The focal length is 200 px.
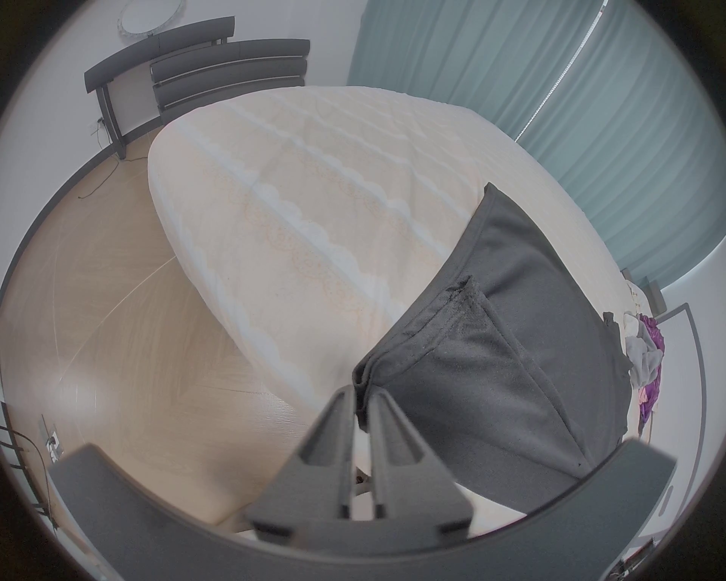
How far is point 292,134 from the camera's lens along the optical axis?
186mm

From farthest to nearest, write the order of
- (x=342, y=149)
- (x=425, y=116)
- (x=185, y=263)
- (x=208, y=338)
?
(x=208, y=338), (x=425, y=116), (x=342, y=149), (x=185, y=263)

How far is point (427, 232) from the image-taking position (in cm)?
16.6

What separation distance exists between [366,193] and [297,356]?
143 mm

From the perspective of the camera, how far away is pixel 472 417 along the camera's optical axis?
99 mm

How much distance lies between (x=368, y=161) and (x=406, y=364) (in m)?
0.203

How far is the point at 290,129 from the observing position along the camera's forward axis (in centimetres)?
19.1

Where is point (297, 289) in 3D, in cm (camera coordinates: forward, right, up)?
(11.8, -4.0, 0.1)

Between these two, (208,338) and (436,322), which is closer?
(436,322)

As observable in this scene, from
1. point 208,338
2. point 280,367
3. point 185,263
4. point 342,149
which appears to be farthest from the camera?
point 208,338

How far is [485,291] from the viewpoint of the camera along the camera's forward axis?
15.1cm

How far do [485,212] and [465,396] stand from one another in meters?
0.203

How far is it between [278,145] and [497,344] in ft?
0.893

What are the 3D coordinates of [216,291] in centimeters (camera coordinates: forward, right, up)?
(11.8, -10.2, -0.1)

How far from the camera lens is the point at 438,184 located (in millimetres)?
208

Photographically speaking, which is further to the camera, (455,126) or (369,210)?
(455,126)

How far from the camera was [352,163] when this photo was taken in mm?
182

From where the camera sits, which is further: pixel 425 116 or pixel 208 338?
pixel 208 338

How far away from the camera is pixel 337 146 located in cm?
19.3

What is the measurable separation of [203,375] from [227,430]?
15.4 cm

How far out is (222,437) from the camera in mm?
354

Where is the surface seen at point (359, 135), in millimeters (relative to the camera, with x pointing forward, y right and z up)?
(221, -4, 208)

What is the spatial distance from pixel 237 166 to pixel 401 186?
16.2 cm
